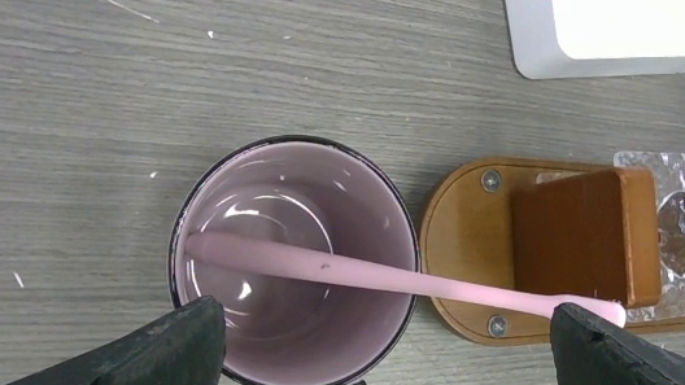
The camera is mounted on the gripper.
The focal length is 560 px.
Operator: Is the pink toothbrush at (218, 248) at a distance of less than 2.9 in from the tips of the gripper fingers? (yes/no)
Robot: no
